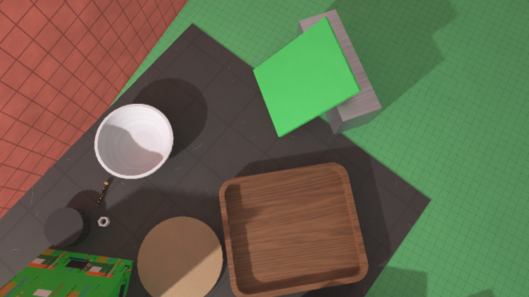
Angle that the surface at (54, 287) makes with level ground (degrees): 58 degrees
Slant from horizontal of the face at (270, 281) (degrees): 0 degrees
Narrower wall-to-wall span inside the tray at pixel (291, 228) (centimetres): 11 cm
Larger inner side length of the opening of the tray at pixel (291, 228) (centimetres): 13 cm
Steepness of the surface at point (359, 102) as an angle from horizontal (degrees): 0 degrees
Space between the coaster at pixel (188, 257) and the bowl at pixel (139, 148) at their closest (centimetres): 5 cm
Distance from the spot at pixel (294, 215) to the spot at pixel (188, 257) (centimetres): 12 cm
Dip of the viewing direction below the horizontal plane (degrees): 75 degrees
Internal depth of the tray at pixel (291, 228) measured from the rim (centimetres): 1 cm
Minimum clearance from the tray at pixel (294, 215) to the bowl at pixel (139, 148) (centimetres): 6 cm
